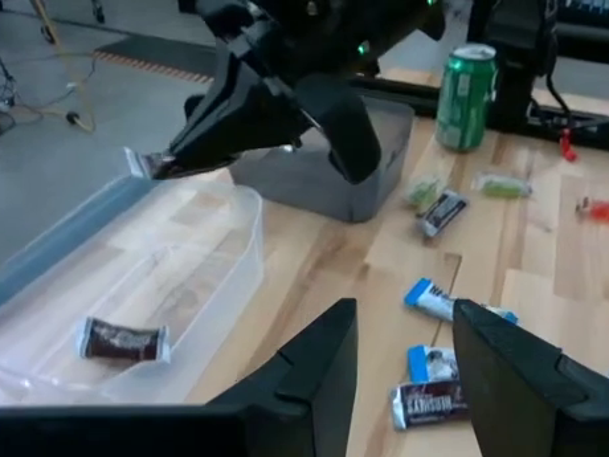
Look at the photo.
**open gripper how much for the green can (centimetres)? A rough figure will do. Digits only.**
6

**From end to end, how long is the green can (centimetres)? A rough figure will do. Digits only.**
13

